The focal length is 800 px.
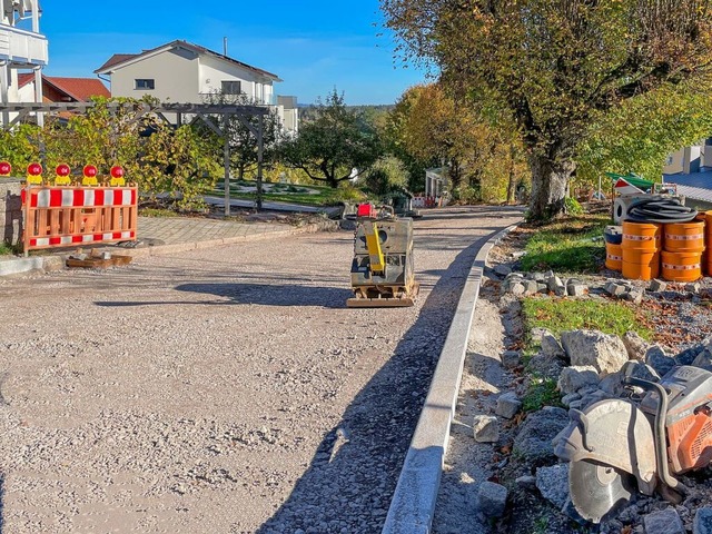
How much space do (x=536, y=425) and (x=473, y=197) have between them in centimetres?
3765

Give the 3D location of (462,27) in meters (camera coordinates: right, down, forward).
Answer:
(2.21, -4.98, 16.52)

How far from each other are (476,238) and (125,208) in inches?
323

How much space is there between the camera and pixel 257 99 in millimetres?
51344

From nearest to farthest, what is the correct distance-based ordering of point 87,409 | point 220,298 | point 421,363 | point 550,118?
1. point 87,409
2. point 421,363
3. point 220,298
4. point 550,118

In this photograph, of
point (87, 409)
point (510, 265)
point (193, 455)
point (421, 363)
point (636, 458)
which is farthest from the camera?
point (510, 265)

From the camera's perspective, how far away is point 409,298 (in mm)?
9164

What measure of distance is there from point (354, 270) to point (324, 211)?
1477 cm

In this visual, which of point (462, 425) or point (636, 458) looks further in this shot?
point (462, 425)

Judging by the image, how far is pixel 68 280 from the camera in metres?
11.0

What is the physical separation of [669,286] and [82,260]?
826 cm

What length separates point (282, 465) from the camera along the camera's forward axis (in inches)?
174

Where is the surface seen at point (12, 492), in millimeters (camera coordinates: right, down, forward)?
(-1755, 1152, 4066)

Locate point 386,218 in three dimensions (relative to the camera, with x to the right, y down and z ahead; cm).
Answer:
(35, -56, 916)

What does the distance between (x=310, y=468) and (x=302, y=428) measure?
63cm

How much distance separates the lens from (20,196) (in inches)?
475

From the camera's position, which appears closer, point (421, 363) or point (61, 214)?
point (421, 363)

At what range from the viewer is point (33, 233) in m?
11.8

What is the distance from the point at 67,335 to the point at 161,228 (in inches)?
385

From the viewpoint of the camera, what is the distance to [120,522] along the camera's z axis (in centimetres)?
374

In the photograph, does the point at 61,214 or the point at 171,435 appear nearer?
the point at 171,435

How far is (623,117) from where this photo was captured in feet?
59.8

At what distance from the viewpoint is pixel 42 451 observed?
15.2 ft
